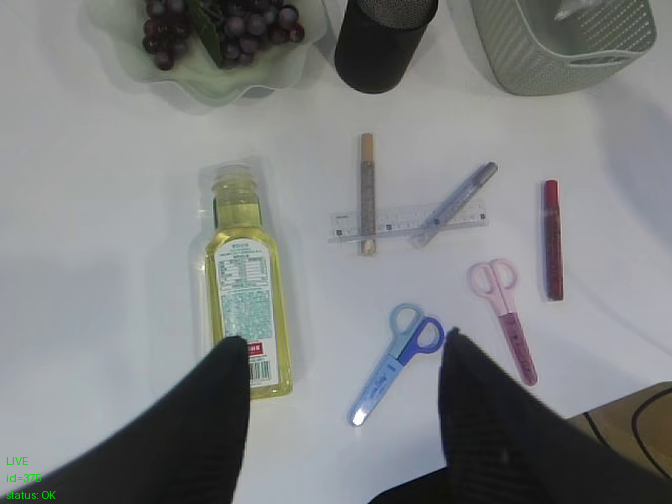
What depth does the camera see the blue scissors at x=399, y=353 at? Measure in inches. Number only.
18.7
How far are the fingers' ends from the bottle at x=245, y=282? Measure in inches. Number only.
11.8
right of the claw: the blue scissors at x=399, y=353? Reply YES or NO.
YES
